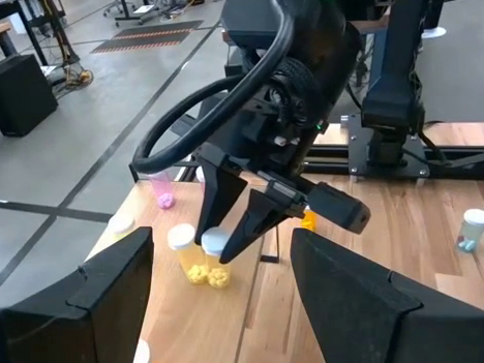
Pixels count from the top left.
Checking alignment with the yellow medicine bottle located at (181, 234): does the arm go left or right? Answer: left
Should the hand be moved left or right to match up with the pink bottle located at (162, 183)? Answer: left
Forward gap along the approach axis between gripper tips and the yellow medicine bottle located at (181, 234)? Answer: 176 mm
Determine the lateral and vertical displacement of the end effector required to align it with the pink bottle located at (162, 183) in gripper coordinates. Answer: 55 mm left, 83 mm down
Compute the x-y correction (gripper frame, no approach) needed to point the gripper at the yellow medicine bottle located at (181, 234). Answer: 26 mm left, 91 mm down
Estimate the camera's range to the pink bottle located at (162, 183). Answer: 413 mm
